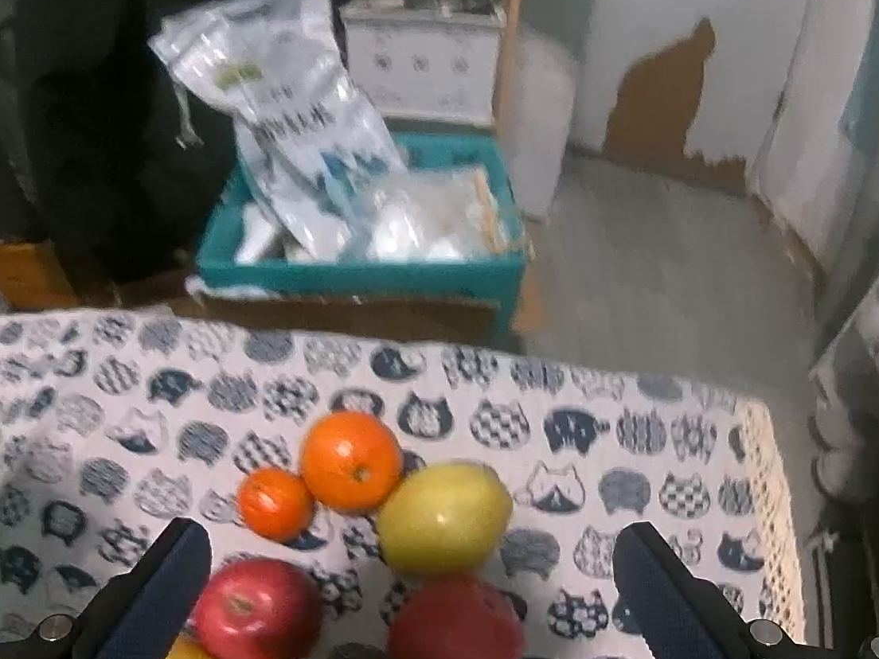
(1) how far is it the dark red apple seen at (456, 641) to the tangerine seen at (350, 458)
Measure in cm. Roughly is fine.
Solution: The direct distance between the dark red apple seen at (456, 641) and the tangerine seen at (350, 458) works out to 12 centimetres.
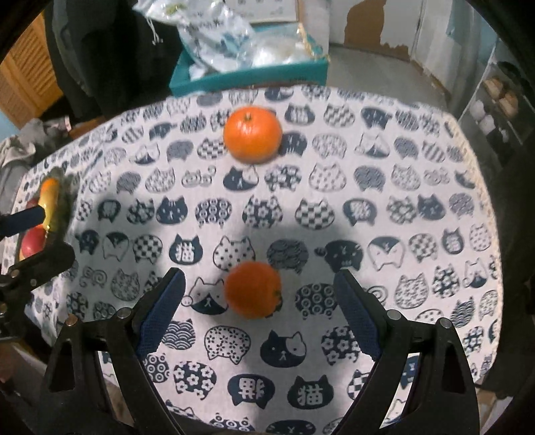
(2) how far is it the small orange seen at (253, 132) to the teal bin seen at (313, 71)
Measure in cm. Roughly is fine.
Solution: The direct distance between the small orange seen at (253, 132) and the teal bin seen at (313, 71) works out to 29 centimetres.
